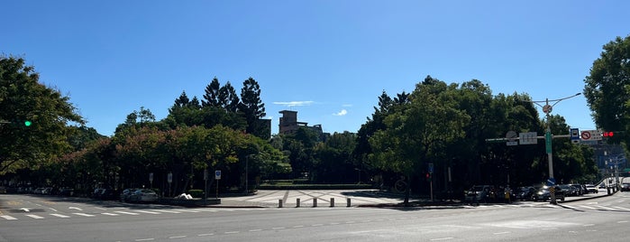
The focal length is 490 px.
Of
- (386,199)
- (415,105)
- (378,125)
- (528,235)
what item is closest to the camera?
(528,235)

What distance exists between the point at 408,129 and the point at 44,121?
2668 cm

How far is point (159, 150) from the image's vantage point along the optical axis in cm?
4466

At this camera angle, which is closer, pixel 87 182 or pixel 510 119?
pixel 510 119

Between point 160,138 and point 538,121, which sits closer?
point 160,138

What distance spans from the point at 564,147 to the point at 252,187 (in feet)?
134

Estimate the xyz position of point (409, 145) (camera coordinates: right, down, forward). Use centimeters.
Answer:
(755, 198, 3916)

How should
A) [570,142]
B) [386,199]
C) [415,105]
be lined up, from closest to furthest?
1. [415,105]
2. [386,199]
3. [570,142]

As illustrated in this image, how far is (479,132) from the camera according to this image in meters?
51.2

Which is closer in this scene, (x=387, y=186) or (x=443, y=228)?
(x=443, y=228)

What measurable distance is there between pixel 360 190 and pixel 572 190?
29221mm

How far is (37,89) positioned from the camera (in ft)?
112

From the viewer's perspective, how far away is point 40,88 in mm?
34562

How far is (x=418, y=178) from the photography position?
60.6m

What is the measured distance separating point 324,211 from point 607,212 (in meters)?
15.0

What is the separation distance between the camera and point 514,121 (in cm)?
5256

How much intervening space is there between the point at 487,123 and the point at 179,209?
107ft

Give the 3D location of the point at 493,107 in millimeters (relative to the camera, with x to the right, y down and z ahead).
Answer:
(18295, -1432, 50312)

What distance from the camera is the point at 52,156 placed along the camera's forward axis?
131ft

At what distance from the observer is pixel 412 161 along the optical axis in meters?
39.4

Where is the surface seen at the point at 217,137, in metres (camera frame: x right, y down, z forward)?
(-8.75, 1.50, 44.12)

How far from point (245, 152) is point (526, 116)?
113ft

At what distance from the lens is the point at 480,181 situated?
2323 inches
